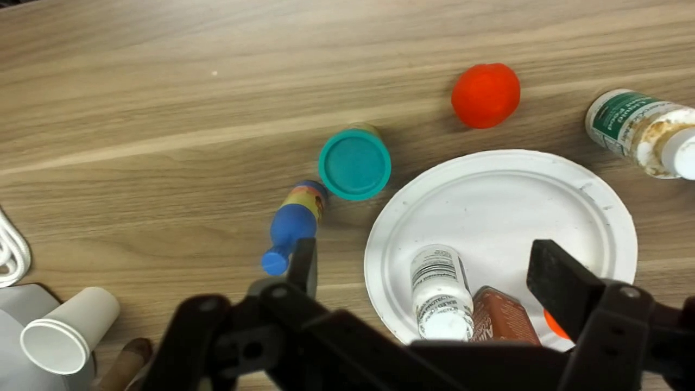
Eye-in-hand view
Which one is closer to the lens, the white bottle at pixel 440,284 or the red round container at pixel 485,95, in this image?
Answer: It looks like the red round container is nearer.
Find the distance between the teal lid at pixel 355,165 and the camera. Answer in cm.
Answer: About 28.0 cm from the camera.
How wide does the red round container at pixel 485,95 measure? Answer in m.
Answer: About 0.044 m across.
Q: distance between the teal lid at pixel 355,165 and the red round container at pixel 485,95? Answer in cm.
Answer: About 9.7 cm, straight-line.
